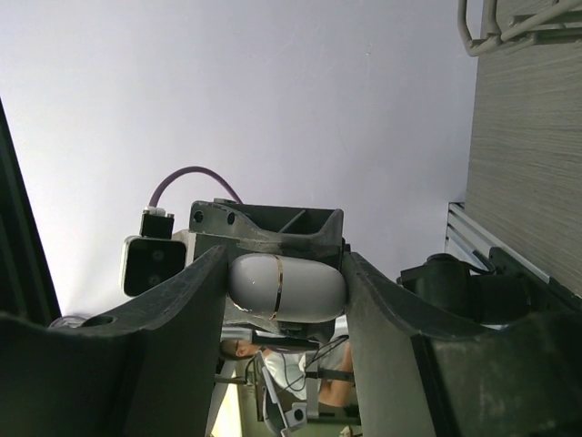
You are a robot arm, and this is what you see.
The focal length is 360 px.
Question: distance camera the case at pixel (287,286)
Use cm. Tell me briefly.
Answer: Around 12.4 cm.

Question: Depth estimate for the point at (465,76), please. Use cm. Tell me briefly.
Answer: 64.6 cm or so.

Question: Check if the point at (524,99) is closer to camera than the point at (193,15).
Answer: Yes

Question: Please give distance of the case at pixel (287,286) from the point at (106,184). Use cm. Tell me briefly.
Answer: Approximately 75.9 cm.

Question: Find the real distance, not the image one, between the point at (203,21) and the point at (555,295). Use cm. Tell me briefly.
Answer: Roughly 69.0 cm in a straight line.

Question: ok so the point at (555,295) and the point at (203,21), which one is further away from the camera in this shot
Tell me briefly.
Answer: The point at (203,21) is farther.

